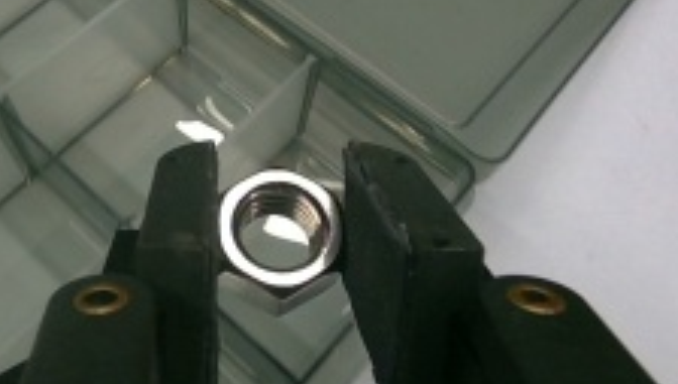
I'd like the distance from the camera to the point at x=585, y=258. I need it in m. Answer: 0.201 metres
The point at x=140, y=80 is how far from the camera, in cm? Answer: 19.7 centimetres
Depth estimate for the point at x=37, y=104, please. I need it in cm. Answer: 16.0 centimetres
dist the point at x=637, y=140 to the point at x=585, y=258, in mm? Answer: 45 millimetres
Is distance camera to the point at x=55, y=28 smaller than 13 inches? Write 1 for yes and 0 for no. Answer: 1
